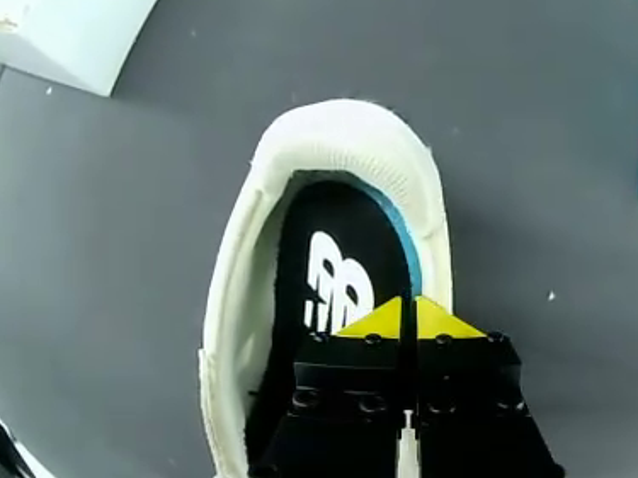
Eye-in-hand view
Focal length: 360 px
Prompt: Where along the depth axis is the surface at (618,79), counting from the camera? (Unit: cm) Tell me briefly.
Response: Along the camera's viewing axis, the surface at (618,79) is 16.4 cm out.

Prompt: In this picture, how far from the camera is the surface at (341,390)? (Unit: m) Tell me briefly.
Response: In this image, the depth of the surface at (341,390) is roughly 0.078 m.

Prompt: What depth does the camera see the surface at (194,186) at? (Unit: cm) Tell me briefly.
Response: The range from the camera to the surface at (194,186) is 20.2 cm.

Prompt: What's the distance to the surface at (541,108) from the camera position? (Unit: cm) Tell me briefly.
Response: In this image, the depth of the surface at (541,108) is roughly 17.4 cm.

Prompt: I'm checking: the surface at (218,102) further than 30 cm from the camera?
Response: No.

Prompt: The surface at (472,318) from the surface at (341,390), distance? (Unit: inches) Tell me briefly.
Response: Straight-line distance, the surface at (472,318) to the surface at (341,390): 5.2 in.

